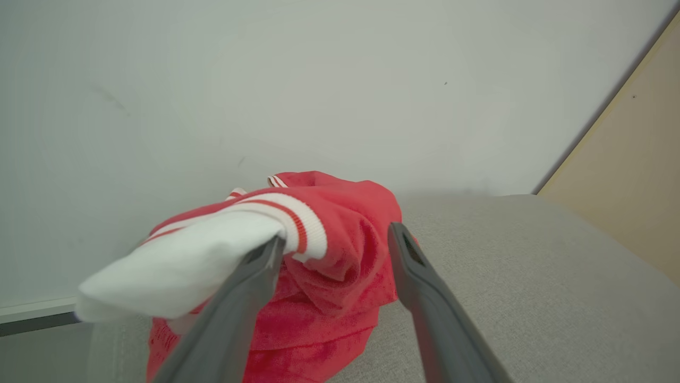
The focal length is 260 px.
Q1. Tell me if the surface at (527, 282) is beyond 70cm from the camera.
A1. No.

